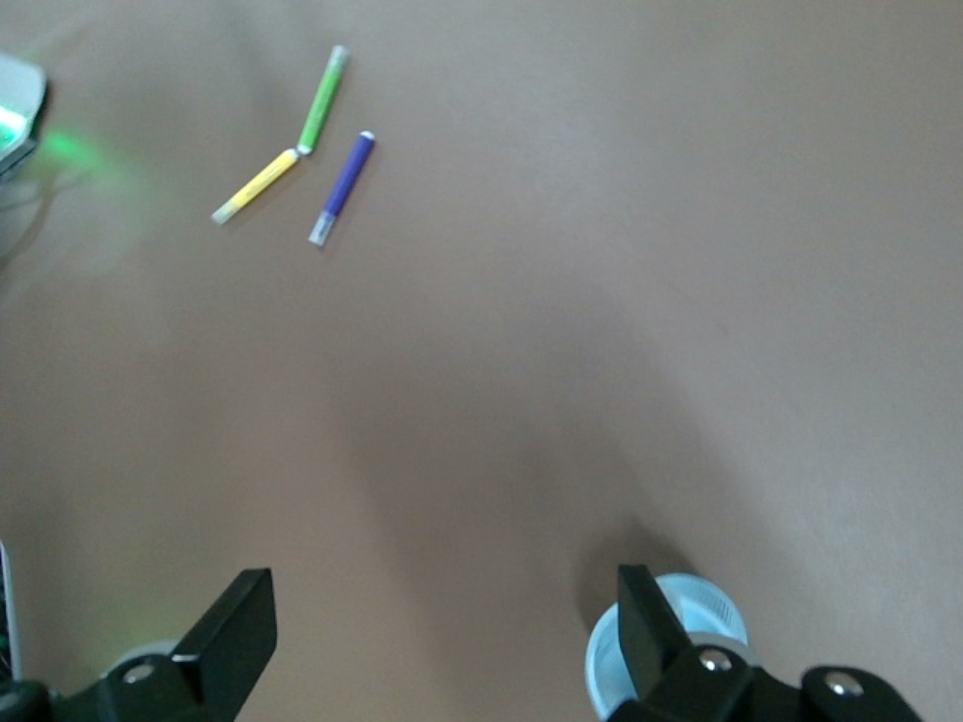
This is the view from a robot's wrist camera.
blue cup visible = True
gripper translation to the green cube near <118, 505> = Not in this picture
